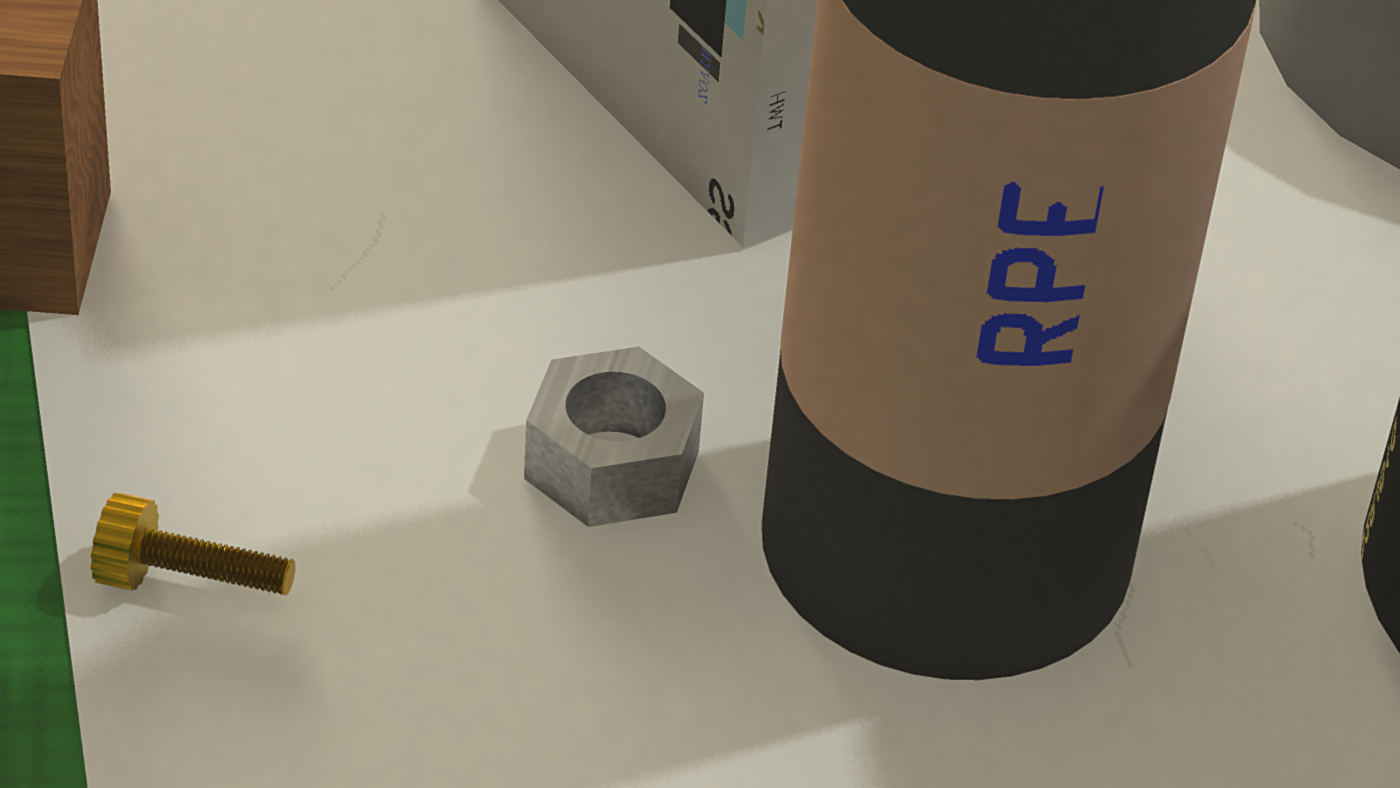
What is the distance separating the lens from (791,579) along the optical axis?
542mm

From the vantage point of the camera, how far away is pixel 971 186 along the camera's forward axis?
0.469 metres

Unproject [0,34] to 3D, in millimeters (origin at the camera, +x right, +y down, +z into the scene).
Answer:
(-112, -58, 555)

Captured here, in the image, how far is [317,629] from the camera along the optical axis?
53.5 cm

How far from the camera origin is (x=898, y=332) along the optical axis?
1.612 ft

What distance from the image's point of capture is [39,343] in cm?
57.7

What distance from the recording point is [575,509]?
1.818ft

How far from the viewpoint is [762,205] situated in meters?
0.601

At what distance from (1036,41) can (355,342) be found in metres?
0.171

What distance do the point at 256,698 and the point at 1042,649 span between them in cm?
12.1

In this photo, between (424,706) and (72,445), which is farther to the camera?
(72,445)

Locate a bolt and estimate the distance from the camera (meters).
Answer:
(144,547), 0.533 meters

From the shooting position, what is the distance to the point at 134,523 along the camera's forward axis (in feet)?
1.738

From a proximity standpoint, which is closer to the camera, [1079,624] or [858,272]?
[858,272]

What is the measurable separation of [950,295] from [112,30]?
0.219 metres

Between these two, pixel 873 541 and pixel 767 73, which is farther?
pixel 767 73

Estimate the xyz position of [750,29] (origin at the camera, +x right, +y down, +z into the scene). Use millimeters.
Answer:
(8, -61, 576)

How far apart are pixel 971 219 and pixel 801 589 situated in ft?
0.292
